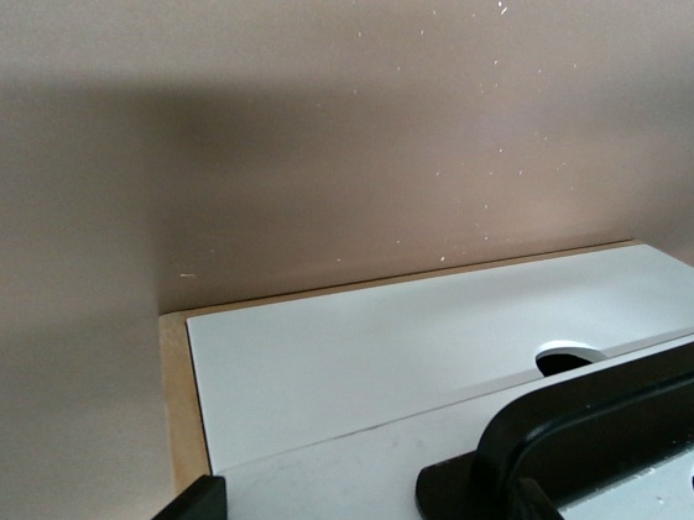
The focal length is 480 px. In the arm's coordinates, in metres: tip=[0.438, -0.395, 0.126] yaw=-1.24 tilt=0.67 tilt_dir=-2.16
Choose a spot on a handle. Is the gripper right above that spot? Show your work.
Handle: pixel (619, 420)
Where the gripper would land: (271, 285)
Gap right in the picture ~ 0.095 m
Gap up in the picture ~ 0.002 m
Picture right, in the arm's axes = (cos(yaw), sin(yaw)) = (cos(-1.24), sin(-1.24)) = (0.325, -0.946)
Picture up, in the arm's axes = (-sin(yaw), cos(yaw)) = (0.946, 0.325)
Move = gap right * picture right + gap up * picture up = 0.095 * (0.325, -0.946) + 0.002 * (0.946, 0.325) = (0.033, -0.089) m
New position = tip + move = (0.438, -0.395) + (0.033, -0.089) = (0.471, -0.484) m
Length of the move = sqrt(0.033**2 + (-0.089)**2) = 0.095 m
Lined up (within 0.02 m)? 0.095 >= 0.02, so no
